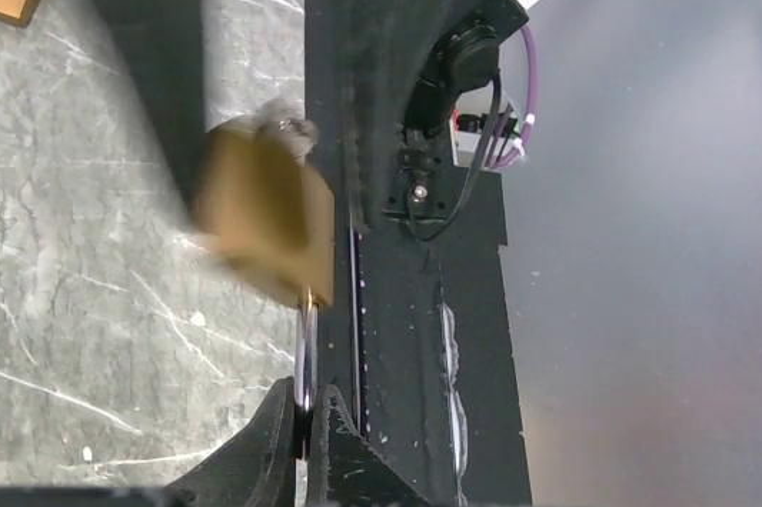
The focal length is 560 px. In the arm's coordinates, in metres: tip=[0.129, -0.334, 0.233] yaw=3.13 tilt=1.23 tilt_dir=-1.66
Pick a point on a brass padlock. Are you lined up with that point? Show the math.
Brass padlock: pixel (10, 4)
Going straight down, the gripper lands at: (252, 472)
Offset right in the image ≈ -0.194 m
Offset up in the image ≈ 0.313 m
Image right, in the arm's axes = (cos(yaw), sin(yaw)) = (cos(3.13), sin(3.13)) = (-1.000, 0.012)
Image up, in the arm's axes = (-sin(yaw), cos(yaw)) = (-0.012, -1.000)
Move = offset right * image right + offset up * image up = -0.194 * (-1.000, 0.012) + 0.313 * (-0.012, -1.000) = (0.190, -0.315) m
Target = tip + move = (0.129, -0.334) + (0.190, -0.315) = (0.319, -0.649) m
Length of the move = sqrt(0.190^2 + (-0.315)^2) = 0.368 m
Lined up (within 0.02 m)? 0.368 >= 0.02, so no
